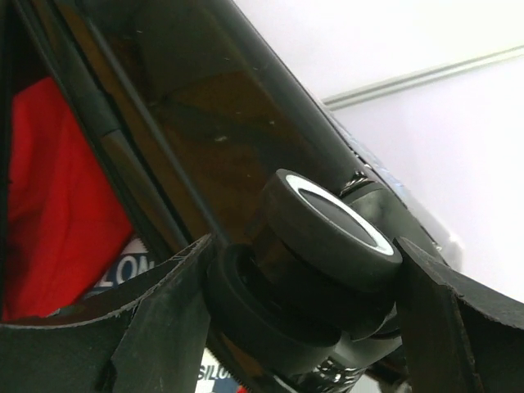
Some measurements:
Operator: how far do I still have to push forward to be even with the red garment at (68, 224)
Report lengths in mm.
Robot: 50
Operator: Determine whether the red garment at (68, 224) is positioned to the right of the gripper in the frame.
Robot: no
